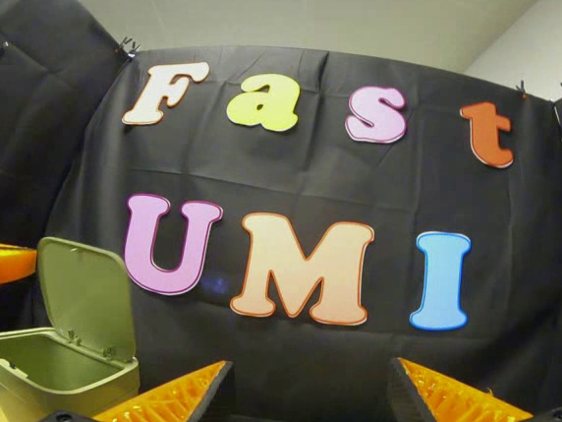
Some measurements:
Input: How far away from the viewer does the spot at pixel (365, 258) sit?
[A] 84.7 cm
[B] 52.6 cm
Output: [A]
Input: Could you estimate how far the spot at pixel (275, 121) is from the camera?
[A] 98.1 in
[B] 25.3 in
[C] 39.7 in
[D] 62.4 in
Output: [C]
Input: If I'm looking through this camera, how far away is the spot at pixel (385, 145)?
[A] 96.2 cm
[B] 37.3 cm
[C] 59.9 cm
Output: [A]
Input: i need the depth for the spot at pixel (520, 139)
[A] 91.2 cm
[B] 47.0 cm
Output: [A]
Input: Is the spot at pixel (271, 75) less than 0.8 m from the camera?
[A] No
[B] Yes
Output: [A]
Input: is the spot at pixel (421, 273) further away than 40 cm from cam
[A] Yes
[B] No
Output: [A]
